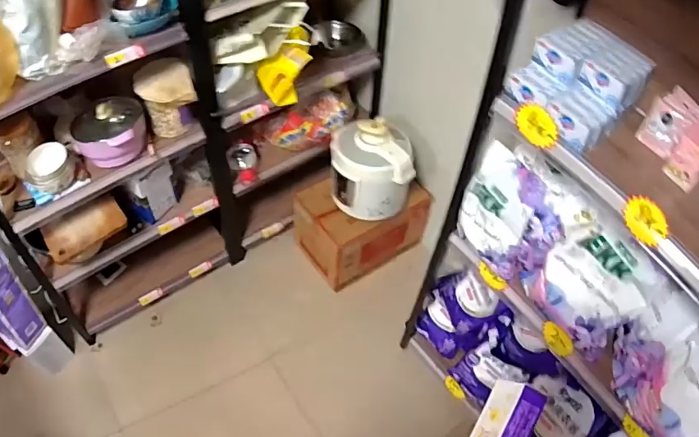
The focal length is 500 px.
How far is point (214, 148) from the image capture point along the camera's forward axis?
1517mm

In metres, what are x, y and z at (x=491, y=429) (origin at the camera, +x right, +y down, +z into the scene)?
(0.145, 0.204, 0.451)

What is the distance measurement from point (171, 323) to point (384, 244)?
34.46 inches

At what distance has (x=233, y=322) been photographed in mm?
1840

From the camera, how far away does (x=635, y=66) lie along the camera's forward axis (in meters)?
0.872

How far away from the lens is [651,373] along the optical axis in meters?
0.935

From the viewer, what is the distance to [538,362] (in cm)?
140.8

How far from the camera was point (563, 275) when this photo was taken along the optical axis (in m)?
1.064

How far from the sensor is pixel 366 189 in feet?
5.492

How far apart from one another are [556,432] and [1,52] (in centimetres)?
183.5

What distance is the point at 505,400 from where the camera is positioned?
0.456 m

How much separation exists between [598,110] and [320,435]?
1.369 m

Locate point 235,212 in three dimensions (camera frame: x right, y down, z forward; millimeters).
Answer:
(-407, -22, 1778)

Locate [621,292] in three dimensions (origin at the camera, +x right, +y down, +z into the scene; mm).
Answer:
(602, 157, 978)

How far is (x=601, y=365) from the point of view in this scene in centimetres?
106.8
